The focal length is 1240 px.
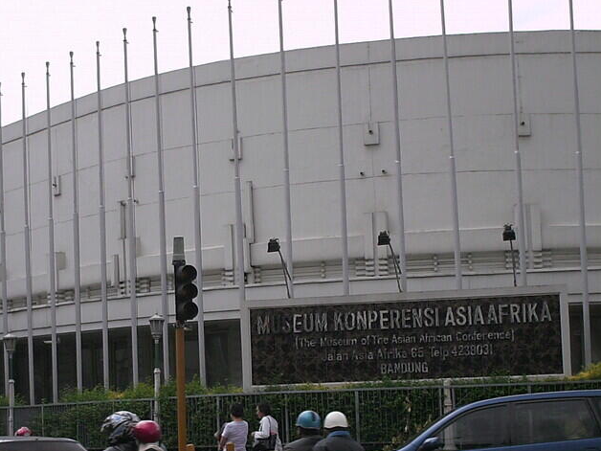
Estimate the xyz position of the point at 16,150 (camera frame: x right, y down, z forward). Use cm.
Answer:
(-958, -253, 4139)

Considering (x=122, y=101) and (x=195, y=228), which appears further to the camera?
(x=122, y=101)

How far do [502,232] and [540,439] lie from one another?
19172 millimetres

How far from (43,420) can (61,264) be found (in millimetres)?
13812

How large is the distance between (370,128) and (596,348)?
889 cm

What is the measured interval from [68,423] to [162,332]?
4490 millimetres

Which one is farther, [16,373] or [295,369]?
[16,373]

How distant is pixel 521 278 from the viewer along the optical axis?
32648 mm

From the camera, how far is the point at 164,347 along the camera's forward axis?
30.8 metres

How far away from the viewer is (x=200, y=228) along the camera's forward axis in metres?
32.2

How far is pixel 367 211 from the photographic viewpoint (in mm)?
34615

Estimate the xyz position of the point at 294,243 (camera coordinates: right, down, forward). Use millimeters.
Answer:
(-178, 508, 34431)

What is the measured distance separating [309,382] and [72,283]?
18.1 metres

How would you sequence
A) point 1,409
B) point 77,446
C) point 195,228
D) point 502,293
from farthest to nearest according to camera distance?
point 195,228 > point 1,409 > point 502,293 > point 77,446

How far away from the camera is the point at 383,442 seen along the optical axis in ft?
70.8

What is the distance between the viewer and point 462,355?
2221 centimetres

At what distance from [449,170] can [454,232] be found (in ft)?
12.8

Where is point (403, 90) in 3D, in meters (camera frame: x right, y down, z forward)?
(2.84, -3.74, 34.90)

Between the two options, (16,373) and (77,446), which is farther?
(16,373)

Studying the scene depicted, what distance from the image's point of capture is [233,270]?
3500cm

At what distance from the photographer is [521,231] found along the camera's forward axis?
1129 inches

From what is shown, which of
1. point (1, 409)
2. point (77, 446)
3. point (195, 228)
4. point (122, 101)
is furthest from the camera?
point (122, 101)

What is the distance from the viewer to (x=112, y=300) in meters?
36.2
